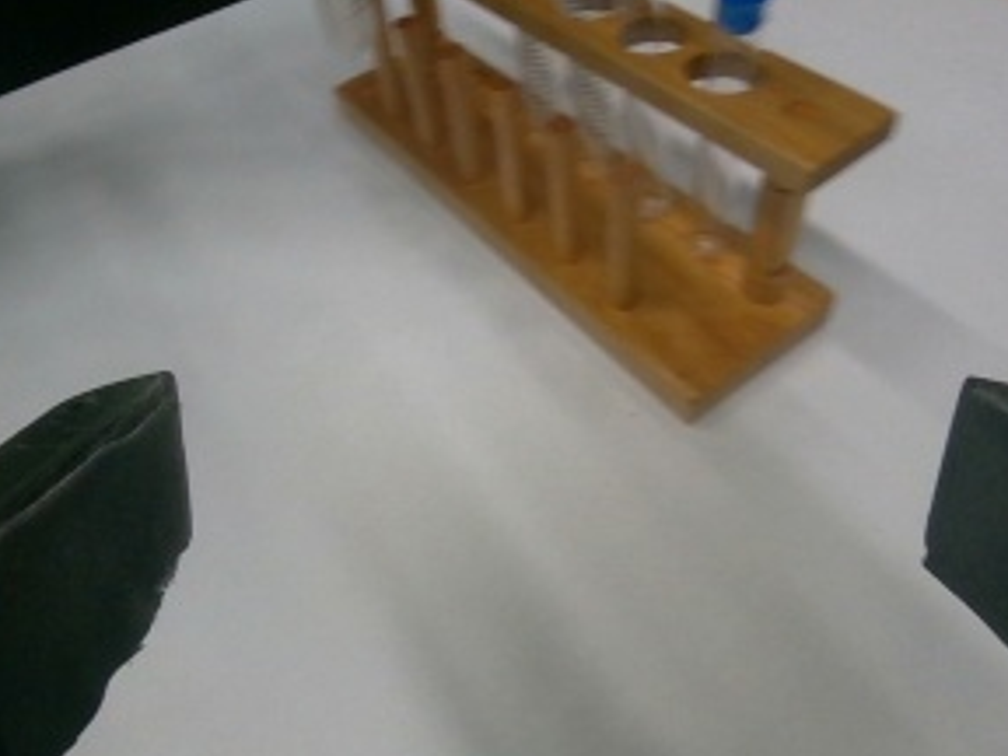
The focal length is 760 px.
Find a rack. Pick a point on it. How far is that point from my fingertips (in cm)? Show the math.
Where the fingertips would meet: pixel (538, 404), depth ≈ 11.2 cm
Rack: pixel (694, 313), depth ≈ 25.7 cm
Forward = object depth − fingertip depth = 25.7 − 11.2 = 14.5 cm
Right of the fingertips ≈ 6.4 cm
Down from the fingertips ≈ -2.2 cm
Distance = √(forward² + right² + down²) = √(14.5² + 6.4² + (-2.2)²) = 16.0 cm
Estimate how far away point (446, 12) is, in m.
0.425
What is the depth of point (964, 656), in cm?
19.5
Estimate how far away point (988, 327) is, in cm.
25.6
